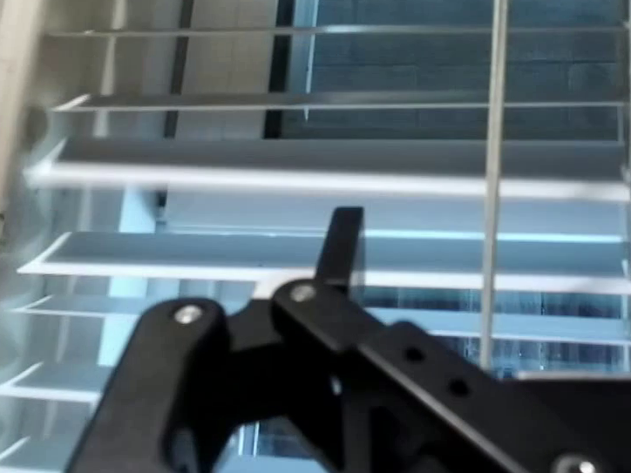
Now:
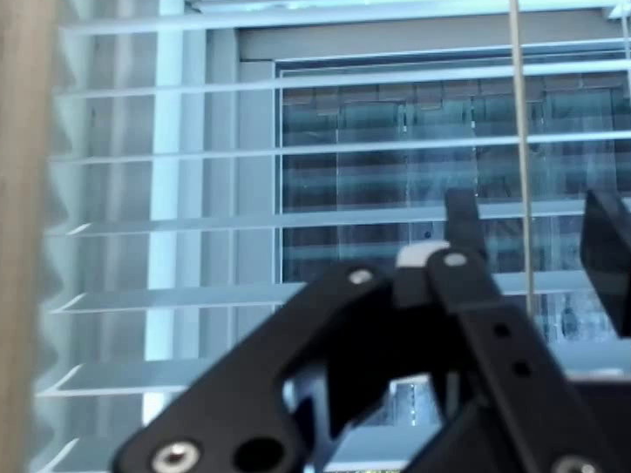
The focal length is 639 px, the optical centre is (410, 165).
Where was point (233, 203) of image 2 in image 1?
hidden
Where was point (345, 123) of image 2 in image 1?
hidden
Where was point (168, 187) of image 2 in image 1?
hidden
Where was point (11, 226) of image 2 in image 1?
out of view
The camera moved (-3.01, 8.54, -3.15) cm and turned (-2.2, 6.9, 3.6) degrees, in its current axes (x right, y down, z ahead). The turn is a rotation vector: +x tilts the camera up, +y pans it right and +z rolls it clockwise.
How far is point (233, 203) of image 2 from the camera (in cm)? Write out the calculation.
In image 1: hidden, so can't triangulate
Estimated depth ~ 27.2 cm
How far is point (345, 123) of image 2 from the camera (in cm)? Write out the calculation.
In image 1: hidden, so can't triangulate
Estimated depth ~ 29.4 cm
